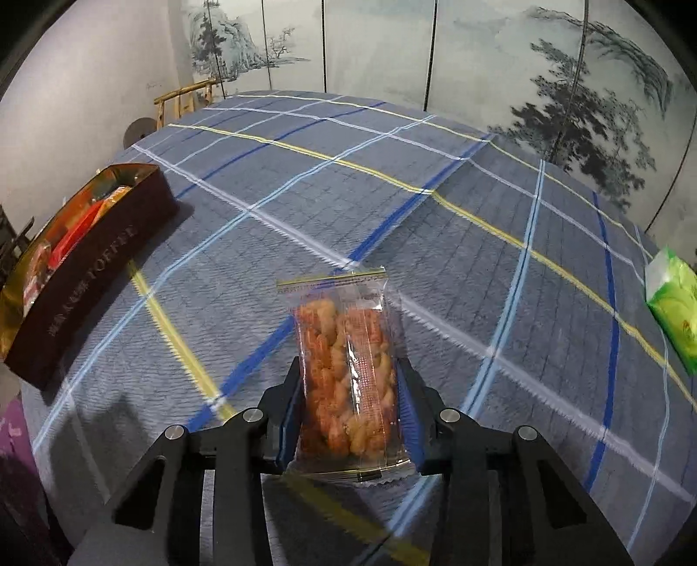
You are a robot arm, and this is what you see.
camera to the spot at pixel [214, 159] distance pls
28.0 cm
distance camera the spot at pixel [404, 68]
72.7 cm
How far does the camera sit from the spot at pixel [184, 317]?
14.7 cm
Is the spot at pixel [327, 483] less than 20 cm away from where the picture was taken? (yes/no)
Yes
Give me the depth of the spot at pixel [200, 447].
6.4 cm
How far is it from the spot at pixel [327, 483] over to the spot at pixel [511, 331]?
13.3 cm
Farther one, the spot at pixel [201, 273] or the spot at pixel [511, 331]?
The spot at pixel [201, 273]
